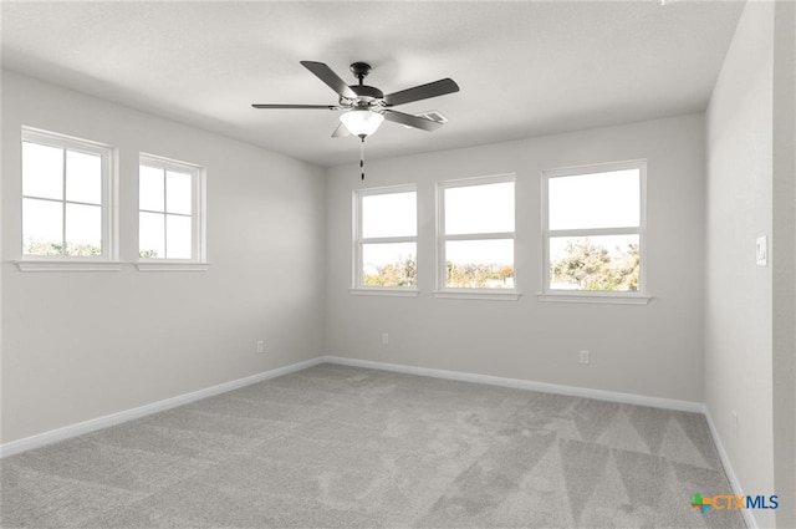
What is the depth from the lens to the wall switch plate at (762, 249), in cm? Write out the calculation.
Edge pixels: (762, 235), (762, 266)
Physical size across the line of sight ~ 12.8 cm
Size in pixels = 266 - 235 = 31 px
Focal length ~ 460 px
Depth = focal length * physical size / size in pixels = 460 * 12.8 / 31 = 189.9 cm
